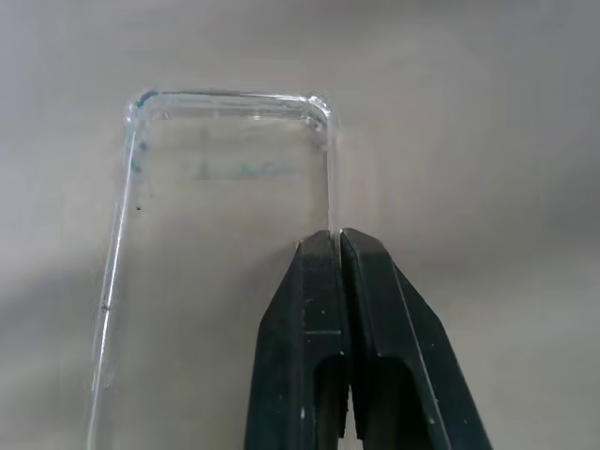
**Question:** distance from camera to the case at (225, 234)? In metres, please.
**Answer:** Approx. 0.107 m.

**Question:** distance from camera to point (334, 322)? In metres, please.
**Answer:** Approx. 0.062 m.

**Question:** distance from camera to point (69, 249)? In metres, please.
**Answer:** Approx. 0.106 m.

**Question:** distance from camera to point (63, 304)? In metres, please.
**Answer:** Approx. 0.102 m.

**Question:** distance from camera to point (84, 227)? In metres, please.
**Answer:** Approx. 0.108 m.

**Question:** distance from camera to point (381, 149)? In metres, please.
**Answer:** Approx. 0.110 m.

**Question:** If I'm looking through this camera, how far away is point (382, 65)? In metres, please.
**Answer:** Approx. 0.117 m.

